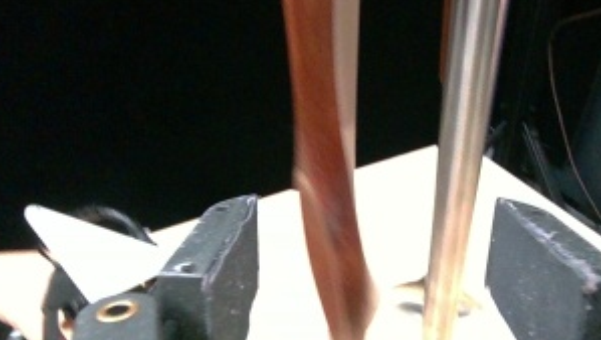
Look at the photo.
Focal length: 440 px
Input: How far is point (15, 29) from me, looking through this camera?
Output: The distance between the lens and point (15, 29) is 96.4 cm.
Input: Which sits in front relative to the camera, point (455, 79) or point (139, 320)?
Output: For point (455, 79) versus point (139, 320), closer to the camera is point (139, 320).
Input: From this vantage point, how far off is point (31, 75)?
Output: The distance from the camera to point (31, 75) is 102.1 cm.
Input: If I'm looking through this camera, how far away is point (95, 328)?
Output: The estimated depth of point (95, 328) from the camera is 6.2 cm.
